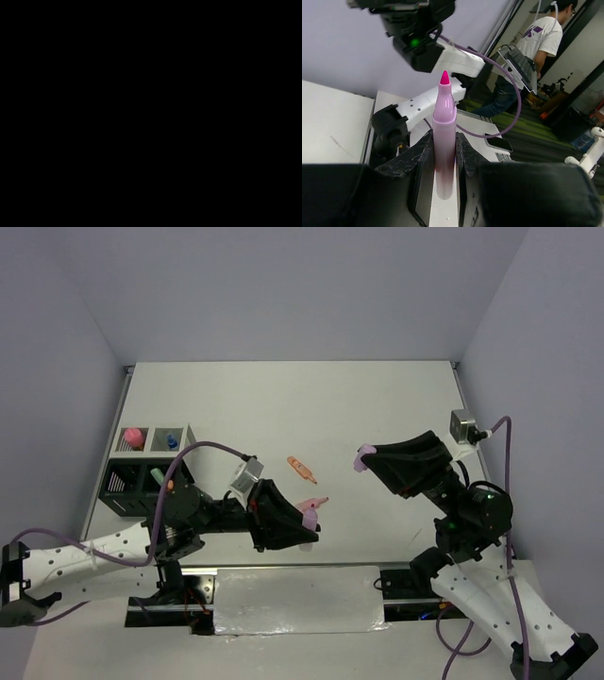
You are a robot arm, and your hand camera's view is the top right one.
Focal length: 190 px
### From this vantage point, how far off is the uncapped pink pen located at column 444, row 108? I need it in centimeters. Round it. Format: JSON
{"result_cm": 11}

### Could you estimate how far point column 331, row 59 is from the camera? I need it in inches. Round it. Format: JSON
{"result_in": 24}

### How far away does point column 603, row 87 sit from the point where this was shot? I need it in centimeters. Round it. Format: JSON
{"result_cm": 327}

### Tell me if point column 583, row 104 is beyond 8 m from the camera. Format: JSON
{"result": false}

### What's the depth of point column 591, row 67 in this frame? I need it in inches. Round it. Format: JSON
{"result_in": 127}

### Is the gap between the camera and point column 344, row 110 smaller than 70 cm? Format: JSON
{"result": true}

